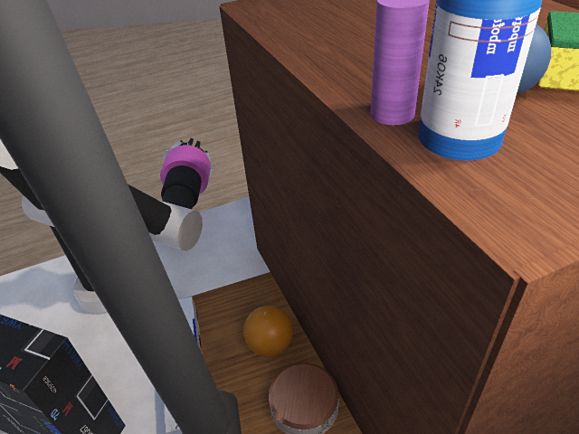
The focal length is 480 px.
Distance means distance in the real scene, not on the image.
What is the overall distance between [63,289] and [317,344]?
0.43m

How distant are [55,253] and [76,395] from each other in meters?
1.43

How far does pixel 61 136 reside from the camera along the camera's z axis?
0.20 m

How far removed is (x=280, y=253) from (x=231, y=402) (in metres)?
0.25

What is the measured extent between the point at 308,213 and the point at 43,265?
55.6 cm

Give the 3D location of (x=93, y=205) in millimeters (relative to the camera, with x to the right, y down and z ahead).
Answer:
(-95, -5, 231)

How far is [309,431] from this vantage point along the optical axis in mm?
550

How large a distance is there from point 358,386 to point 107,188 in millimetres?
385

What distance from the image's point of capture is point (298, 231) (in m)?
0.54

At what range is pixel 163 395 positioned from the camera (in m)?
0.36

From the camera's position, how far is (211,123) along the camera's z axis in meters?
2.39

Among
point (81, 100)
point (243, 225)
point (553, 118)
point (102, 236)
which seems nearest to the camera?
point (81, 100)

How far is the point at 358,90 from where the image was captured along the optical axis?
0.37 m

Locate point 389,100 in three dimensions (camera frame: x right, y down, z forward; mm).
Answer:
(67, -78, 321)

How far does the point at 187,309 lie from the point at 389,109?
455 mm

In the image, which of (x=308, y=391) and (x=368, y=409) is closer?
(x=368, y=409)

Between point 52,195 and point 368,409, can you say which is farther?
point 368,409

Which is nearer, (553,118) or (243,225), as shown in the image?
(553,118)

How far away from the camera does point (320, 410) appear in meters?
0.56

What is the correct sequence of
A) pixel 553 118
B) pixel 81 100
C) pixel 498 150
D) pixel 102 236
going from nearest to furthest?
pixel 81 100, pixel 102 236, pixel 498 150, pixel 553 118

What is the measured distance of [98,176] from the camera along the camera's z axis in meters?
0.23

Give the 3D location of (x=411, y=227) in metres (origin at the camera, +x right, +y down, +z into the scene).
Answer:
(0.077, 0.007, 0.300)

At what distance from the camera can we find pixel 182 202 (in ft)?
2.31
